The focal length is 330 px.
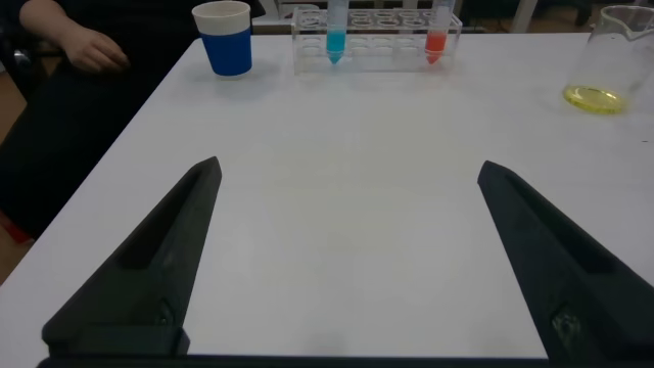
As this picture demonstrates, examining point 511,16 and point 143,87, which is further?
point 511,16

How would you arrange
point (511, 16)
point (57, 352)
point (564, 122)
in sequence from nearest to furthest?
point (57, 352) → point (564, 122) → point (511, 16)

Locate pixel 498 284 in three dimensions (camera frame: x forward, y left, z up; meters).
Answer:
(0.251, -0.135, -0.078)

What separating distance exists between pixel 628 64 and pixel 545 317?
1.432 ft

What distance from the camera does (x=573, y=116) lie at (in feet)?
1.371

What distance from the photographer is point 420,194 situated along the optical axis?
1.047 feet

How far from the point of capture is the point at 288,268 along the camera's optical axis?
0.262m

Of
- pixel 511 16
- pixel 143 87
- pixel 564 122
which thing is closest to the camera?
pixel 564 122

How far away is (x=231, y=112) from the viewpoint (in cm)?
42.6

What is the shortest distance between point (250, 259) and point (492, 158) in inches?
10.74

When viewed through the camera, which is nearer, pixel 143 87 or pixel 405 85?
pixel 405 85

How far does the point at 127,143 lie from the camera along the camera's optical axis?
380 millimetres

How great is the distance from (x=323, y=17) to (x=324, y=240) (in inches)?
14.69

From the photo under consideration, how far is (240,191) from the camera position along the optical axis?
324 mm

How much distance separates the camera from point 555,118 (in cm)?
41.5

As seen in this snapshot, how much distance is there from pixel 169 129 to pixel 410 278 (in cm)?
32.4

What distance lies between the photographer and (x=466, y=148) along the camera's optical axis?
0.371m

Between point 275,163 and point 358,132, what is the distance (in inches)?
4.24

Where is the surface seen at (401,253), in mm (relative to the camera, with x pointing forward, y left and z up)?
(272, -66, -58)

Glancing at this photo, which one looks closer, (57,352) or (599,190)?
(57,352)

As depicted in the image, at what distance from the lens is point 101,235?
0.286m

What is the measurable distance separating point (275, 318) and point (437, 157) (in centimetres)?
23.7

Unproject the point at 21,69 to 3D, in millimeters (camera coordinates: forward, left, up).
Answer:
(730, 670, 254)
